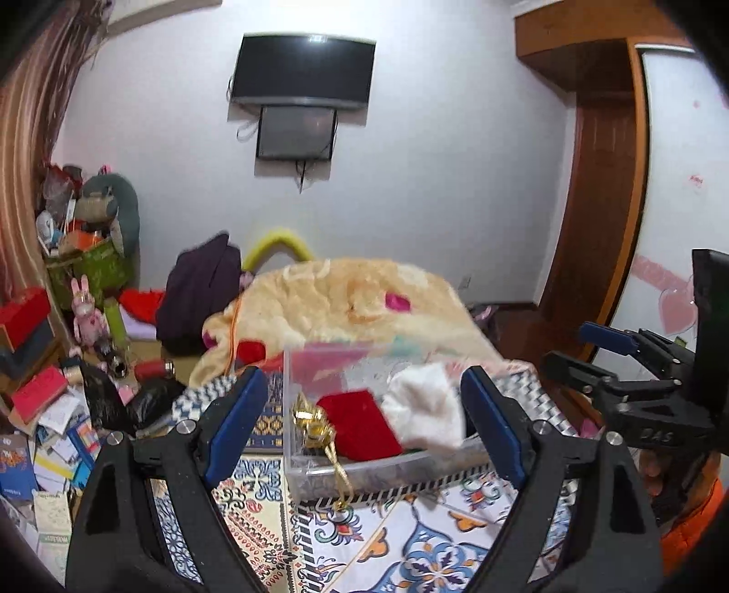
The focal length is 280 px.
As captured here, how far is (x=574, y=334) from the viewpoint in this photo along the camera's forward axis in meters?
1.738

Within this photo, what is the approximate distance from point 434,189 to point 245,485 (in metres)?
1.716

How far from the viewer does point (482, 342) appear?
752 mm

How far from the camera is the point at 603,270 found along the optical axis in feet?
4.849

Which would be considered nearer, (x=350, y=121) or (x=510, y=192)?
(x=350, y=121)

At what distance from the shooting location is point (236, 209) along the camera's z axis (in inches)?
54.48

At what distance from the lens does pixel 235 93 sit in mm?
1048

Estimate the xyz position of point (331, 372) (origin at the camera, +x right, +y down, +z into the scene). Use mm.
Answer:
(-42, 97, 338)

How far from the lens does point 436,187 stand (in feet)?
5.260

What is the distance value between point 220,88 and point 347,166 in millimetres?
879

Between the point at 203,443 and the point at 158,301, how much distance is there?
1024 mm

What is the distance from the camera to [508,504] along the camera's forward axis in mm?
205

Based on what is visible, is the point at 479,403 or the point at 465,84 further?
the point at 465,84

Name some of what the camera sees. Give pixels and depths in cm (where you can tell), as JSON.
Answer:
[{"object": "gold tasselled bag", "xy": [312, 422], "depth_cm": 20.3}, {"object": "wooden door", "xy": [597, 219], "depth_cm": 150.4}, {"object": "dark purple garment", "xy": [201, 292], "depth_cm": 72.4}, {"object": "clear plastic bin", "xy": [319, 477]}, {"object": "red pouch", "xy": [360, 424], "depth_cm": 22.3}, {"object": "peach blanket", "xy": [356, 301], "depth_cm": 81.2}]

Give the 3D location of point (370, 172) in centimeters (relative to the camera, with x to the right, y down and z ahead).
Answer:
(2.9, -68.6, 147.7)

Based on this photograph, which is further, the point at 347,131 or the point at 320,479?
the point at 347,131

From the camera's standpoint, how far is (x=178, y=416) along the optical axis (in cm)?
26.9

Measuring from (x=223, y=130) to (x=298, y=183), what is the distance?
537 millimetres
